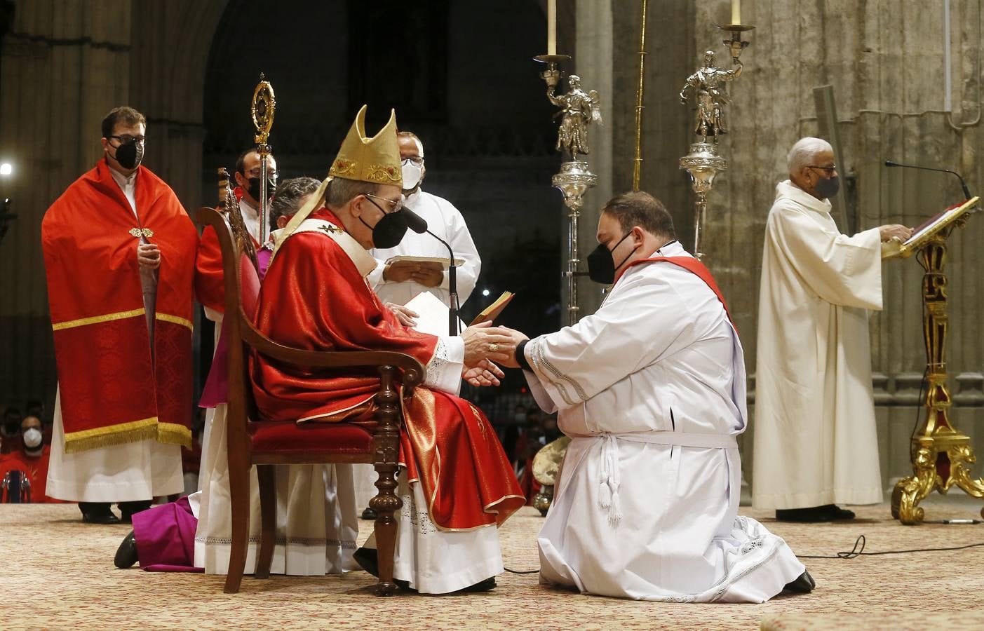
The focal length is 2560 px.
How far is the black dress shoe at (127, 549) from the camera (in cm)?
864.1
